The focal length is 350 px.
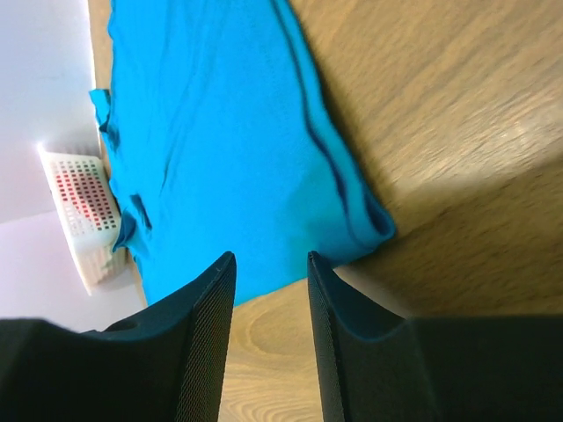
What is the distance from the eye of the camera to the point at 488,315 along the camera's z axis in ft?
0.31

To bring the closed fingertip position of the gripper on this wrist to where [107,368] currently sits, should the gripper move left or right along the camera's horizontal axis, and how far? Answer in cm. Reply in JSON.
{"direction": "left", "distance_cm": 1.9}

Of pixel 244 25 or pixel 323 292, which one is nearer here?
pixel 323 292

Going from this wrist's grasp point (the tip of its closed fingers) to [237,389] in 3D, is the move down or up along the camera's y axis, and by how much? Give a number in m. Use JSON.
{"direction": "down", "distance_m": 0.155}

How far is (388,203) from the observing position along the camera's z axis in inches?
4.51

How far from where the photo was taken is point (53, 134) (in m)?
0.68

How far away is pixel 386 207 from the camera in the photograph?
11.5 centimetres

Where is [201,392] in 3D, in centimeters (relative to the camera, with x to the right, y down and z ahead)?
(-2.1, 4.6, 8.8)

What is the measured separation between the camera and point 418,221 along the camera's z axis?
10.6 centimetres

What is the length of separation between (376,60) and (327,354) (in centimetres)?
8.4

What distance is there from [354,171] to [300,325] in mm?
106

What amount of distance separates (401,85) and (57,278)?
1039mm

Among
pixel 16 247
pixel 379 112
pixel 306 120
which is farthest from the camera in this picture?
pixel 16 247

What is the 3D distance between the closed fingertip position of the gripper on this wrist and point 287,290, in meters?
0.05

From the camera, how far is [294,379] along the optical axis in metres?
0.22

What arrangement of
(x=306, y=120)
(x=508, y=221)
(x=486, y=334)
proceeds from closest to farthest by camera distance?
1. (x=486, y=334)
2. (x=508, y=221)
3. (x=306, y=120)

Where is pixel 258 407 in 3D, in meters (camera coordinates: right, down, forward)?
(-0.022, 0.170, 0.299)

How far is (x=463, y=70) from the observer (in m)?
0.08

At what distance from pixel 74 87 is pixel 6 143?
7.50 inches

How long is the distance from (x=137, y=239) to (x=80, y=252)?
0.17 meters

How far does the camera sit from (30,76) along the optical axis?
532 mm

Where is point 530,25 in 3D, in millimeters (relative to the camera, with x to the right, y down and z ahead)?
(50, -39, 70)

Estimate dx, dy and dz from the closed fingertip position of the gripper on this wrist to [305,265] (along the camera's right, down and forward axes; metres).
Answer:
(0.016, 0.005, 0.015)

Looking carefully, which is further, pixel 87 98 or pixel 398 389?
pixel 87 98

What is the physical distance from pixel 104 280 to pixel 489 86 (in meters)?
0.99

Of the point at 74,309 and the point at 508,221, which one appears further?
the point at 74,309

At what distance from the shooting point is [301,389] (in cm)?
21.3
